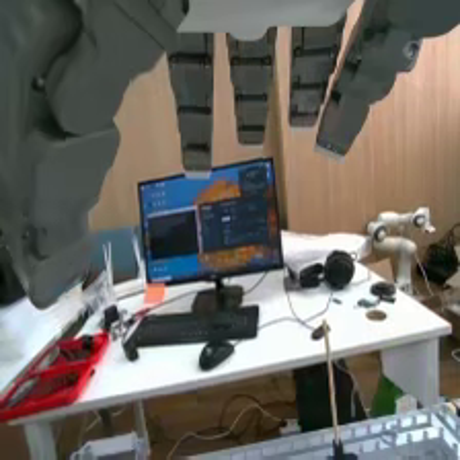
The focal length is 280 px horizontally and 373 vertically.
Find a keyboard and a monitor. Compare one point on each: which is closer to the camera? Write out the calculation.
Keyboard: at (241, 323), depth ≈ 91.2 cm
Monitor: at (226, 224), depth ≈ 108.0 cm
Compare the depths: 91.2 < 108.0
Closer to the camera: keyboard
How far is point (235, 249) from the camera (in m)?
1.077
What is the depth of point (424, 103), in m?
2.576
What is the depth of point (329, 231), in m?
2.613
